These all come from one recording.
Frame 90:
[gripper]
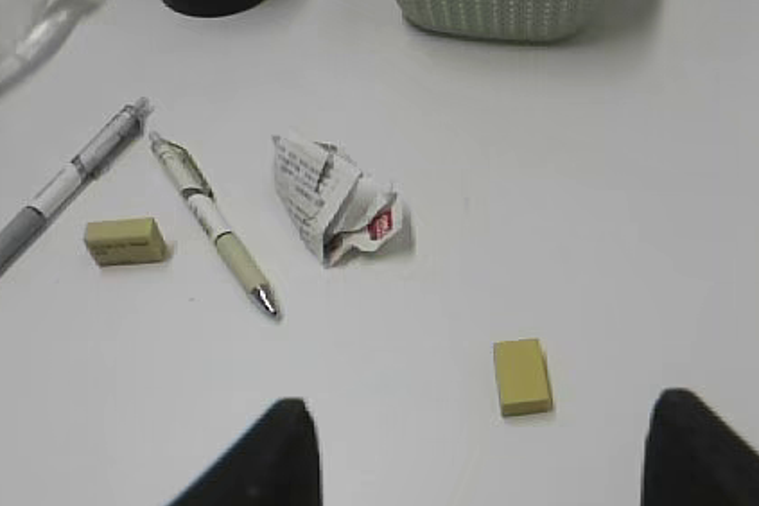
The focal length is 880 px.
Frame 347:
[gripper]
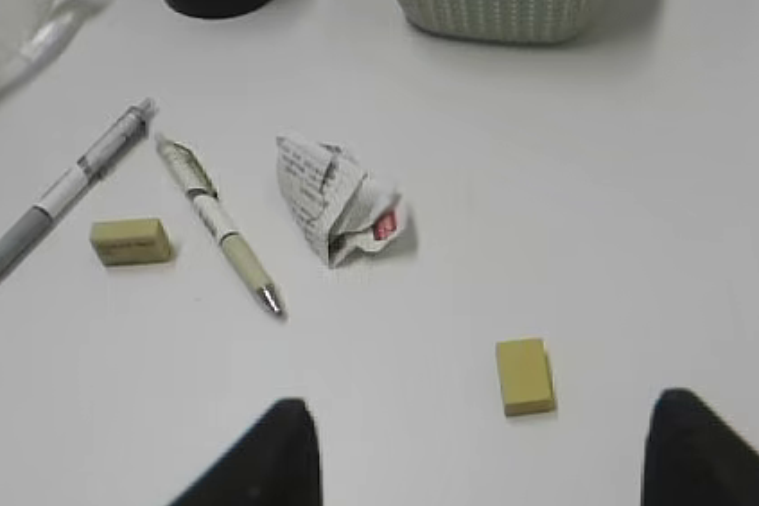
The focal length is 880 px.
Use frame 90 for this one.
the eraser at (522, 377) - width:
2.3 centimetres.
